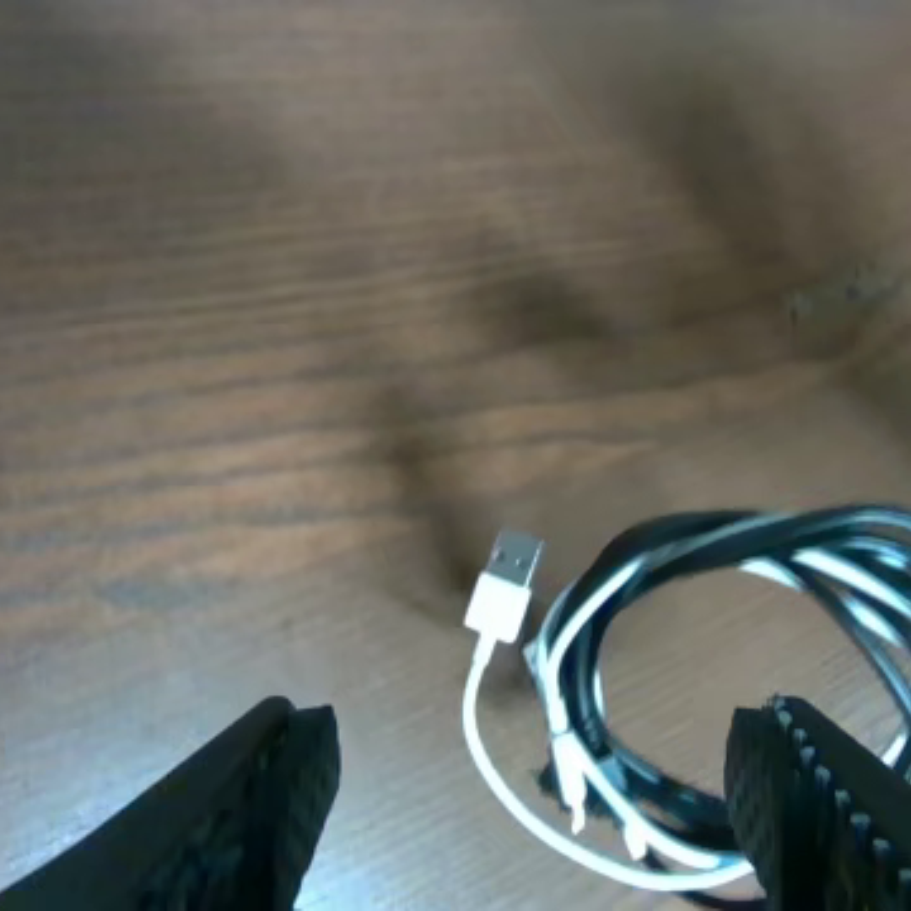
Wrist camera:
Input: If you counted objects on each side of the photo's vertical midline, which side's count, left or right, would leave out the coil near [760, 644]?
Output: left
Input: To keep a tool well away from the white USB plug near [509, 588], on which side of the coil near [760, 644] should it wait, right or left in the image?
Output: right
